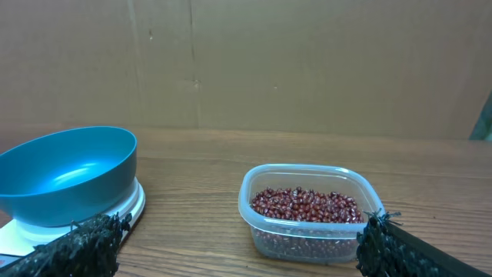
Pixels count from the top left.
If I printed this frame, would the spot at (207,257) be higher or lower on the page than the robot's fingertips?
lower
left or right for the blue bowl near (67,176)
left
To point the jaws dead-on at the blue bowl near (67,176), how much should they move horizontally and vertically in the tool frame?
left by 0.267m and down by 0.137m
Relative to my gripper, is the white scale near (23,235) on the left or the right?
left
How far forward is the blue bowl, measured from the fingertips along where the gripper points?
0.240m
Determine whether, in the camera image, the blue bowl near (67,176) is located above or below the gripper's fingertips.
above
